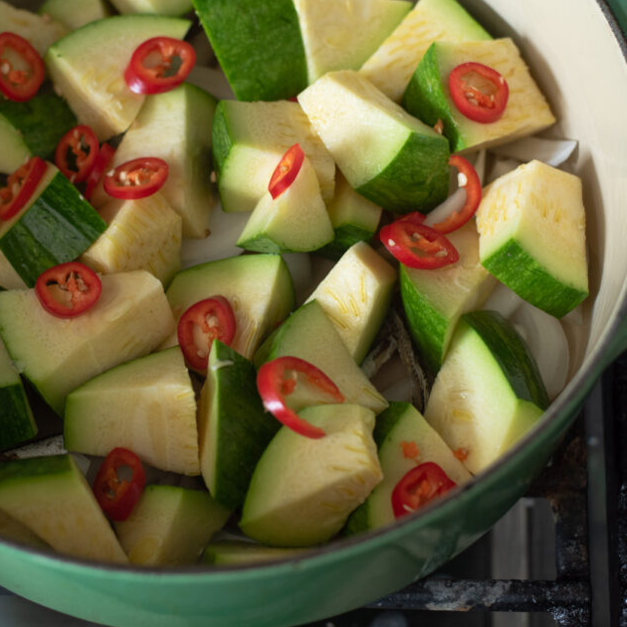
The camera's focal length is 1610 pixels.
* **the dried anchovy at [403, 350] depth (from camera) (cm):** 49.6
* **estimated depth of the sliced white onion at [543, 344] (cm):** 49.2
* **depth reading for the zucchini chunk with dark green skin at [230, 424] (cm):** 46.0
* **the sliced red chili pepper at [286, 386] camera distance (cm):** 45.8
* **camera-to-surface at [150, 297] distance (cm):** 47.9
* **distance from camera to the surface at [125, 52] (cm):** 52.4
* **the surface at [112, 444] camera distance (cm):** 47.3
